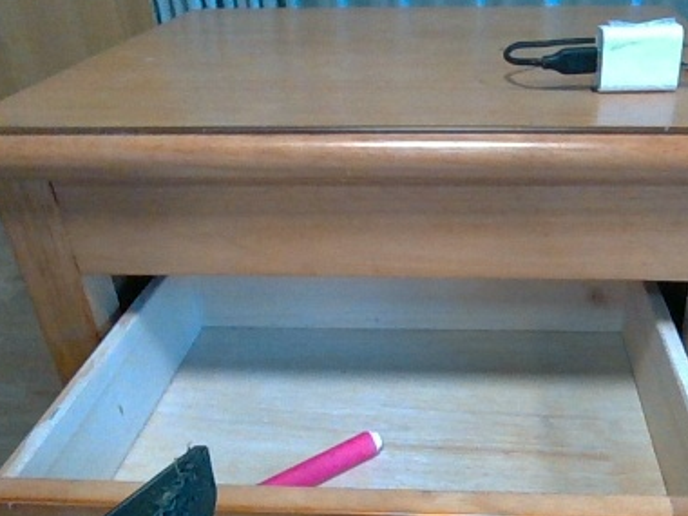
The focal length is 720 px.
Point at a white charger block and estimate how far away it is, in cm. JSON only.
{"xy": [641, 55], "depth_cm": 41.4}
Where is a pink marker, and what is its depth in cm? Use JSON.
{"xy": [355, 449], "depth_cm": 44.1}
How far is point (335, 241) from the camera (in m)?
0.41
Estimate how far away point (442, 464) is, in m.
0.45
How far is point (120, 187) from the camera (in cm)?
40.1
